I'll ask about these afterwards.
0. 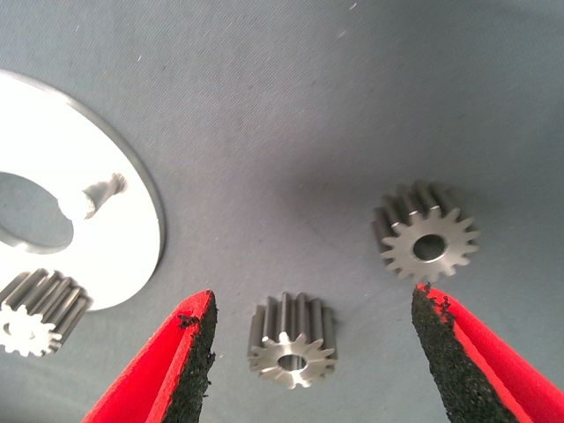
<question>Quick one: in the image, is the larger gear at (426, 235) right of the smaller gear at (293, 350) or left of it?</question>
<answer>right</answer>
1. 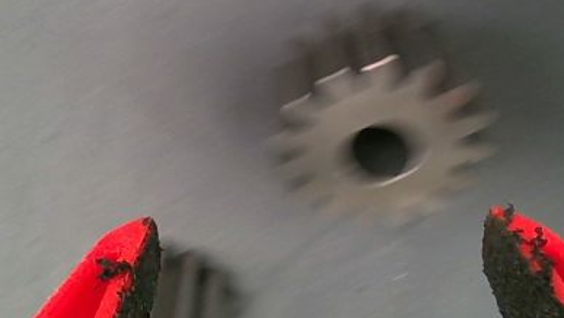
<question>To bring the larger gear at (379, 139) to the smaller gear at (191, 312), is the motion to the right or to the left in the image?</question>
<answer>left</answer>
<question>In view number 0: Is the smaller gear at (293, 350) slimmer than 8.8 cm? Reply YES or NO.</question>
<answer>YES</answer>
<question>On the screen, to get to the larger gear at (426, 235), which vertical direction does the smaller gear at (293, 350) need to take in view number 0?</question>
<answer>up</answer>
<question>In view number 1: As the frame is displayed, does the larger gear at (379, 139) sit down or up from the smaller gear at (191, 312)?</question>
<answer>up</answer>
